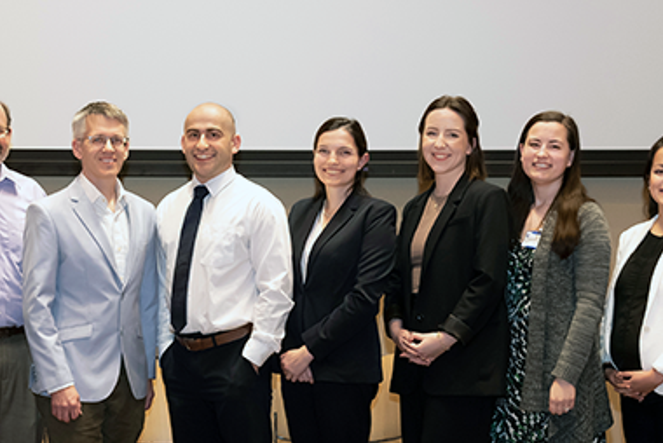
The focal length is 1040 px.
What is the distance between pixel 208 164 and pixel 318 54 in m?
1.36

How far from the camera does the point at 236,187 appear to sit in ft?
12.0

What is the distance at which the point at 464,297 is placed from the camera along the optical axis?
11.5 ft

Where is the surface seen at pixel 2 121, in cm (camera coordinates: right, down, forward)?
(-121, -37, 377)

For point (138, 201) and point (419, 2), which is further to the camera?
point (419, 2)

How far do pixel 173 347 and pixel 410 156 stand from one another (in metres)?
1.69

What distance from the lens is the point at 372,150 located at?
4854 millimetres

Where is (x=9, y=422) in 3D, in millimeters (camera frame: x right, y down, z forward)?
(-1167, 728, 3645)

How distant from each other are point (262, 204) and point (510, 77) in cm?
178

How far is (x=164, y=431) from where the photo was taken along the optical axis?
4.36m

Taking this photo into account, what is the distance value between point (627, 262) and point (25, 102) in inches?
108

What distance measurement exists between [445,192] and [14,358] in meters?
1.65

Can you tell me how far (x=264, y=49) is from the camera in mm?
4824

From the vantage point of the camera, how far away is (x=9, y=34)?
15.5ft

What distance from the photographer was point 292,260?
12.0 feet

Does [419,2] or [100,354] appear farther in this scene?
[419,2]

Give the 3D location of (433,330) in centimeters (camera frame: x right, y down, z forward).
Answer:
(35, 37, 357)

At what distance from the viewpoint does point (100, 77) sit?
4.77 meters

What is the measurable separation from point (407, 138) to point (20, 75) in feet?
5.93

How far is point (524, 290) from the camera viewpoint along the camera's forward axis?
11.8 ft

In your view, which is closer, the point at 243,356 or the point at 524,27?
the point at 243,356
